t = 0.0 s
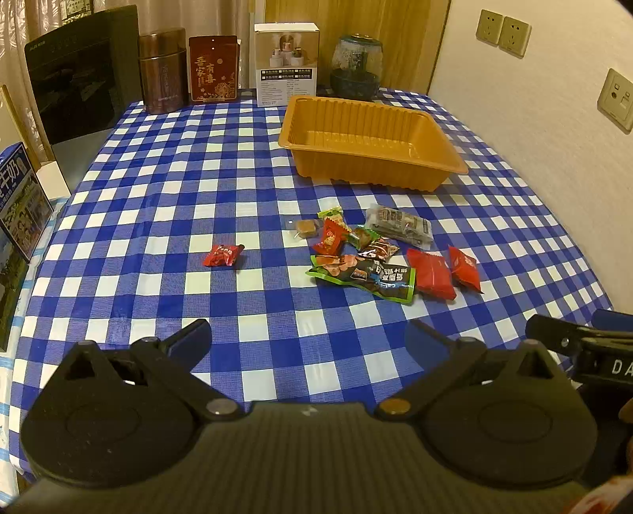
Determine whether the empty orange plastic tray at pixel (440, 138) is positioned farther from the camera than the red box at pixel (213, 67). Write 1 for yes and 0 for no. 0
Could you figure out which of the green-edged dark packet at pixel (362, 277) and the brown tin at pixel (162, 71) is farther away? the brown tin
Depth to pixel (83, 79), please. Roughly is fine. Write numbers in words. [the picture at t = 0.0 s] five hundred sixty-four millimetres
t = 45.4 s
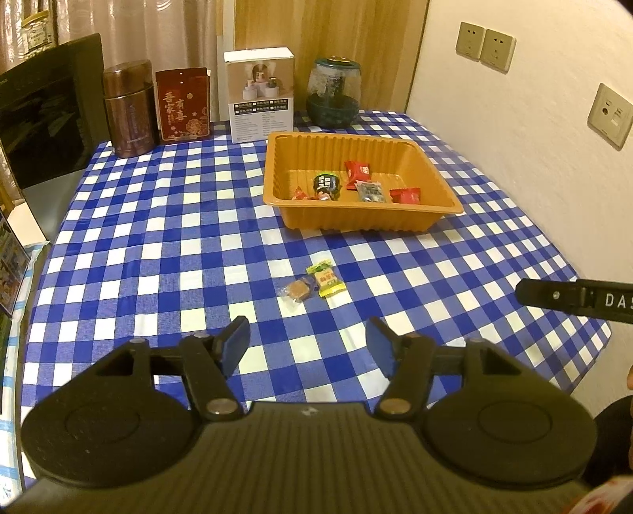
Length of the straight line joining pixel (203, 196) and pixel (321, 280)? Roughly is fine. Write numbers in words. two hundred forty-three millimetres
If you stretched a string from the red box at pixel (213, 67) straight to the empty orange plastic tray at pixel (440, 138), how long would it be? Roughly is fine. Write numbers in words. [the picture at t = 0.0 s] four hundred eighty-six millimetres
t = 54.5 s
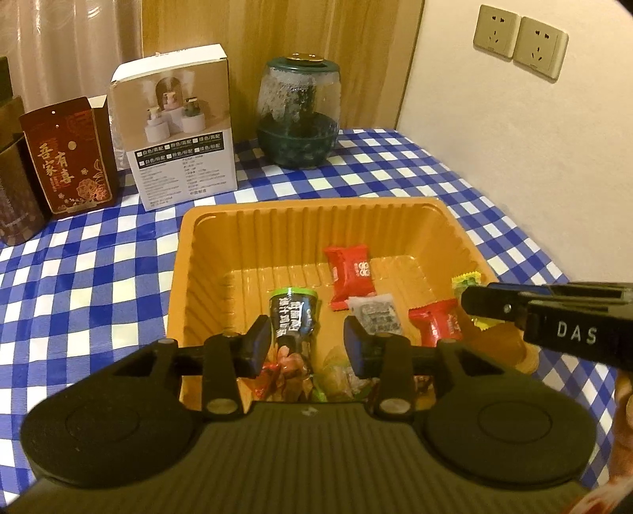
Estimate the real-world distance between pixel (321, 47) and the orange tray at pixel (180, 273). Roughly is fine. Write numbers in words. four hundred thirty-seven millimetres
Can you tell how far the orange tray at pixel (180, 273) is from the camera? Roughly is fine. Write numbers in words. two hundred six millimetres
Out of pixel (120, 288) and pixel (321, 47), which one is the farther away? pixel (321, 47)
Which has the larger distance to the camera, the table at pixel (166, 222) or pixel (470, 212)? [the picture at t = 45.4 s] pixel (470, 212)
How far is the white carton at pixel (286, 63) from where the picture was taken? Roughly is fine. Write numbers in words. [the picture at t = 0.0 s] five hundred thirty millimetres
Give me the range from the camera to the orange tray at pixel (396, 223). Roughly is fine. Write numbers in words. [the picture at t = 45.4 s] four hundred one millimetres
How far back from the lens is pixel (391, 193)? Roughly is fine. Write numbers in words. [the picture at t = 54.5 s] four hundred nineteen millimetres
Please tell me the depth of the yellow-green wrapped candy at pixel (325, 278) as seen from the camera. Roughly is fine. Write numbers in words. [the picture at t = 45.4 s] three hundred forty-one millimetres
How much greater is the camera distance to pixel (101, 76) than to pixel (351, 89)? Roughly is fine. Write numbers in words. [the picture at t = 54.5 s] three hundred twenty-two millimetres
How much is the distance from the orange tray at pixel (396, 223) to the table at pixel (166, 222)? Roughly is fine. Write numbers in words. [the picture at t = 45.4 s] three hundred thirty-one millimetres
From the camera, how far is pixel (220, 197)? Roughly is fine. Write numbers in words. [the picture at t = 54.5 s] three hundred seventy-five millimetres
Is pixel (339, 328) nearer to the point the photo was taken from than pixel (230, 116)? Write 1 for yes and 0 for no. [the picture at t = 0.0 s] 1
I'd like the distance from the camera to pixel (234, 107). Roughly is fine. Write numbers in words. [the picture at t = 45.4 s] five hundred twenty-one millimetres
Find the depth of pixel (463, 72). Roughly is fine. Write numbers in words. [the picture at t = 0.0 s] six hundred four millimetres
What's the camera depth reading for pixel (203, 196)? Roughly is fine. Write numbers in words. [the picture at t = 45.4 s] four hundred forty-five millimetres
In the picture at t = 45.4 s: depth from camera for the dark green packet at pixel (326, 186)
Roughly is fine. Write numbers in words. four hundred fifty-two millimetres
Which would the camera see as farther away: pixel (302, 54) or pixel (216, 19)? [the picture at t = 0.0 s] pixel (216, 19)
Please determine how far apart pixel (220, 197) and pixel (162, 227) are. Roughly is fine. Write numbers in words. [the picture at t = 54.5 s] eighty-nine millimetres
